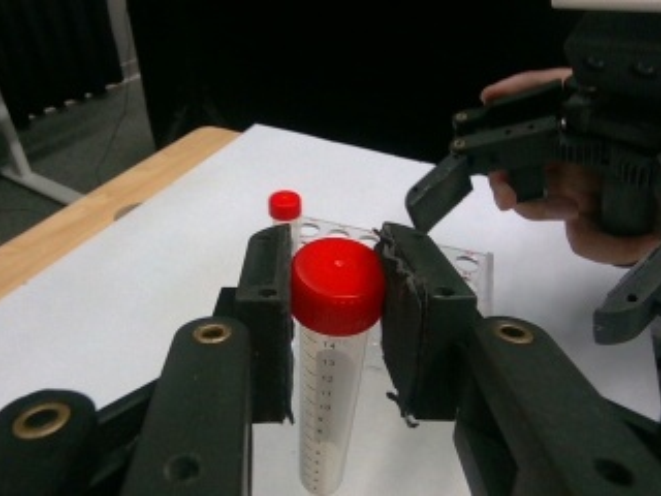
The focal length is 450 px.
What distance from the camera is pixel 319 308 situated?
0.294 ft

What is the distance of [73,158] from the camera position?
182.6 cm

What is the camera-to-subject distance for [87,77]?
7.400 ft

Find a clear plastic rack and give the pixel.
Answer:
(465, 267)

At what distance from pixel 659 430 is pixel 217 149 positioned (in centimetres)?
59.5

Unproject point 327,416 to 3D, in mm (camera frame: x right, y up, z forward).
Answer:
(-1, -42, 112)

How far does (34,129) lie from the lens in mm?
2027

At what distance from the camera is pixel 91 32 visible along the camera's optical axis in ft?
7.180

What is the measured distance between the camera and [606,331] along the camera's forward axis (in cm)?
16.0

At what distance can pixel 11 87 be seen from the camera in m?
1.918

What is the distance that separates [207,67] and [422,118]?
0.731 meters

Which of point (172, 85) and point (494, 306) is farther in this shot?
point (172, 85)

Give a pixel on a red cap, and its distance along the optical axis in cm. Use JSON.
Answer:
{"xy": [337, 284], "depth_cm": 9.1}

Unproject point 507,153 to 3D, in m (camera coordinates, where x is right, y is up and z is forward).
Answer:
(0.086, 0.046, 0.227)

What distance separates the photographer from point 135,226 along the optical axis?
458 mm

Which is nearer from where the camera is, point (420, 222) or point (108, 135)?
point (420, 222)

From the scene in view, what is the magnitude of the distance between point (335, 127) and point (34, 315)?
0.961 m

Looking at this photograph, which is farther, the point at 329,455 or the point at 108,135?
the point at 108,135

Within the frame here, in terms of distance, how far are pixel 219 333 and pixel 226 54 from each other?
138.9 centimetres
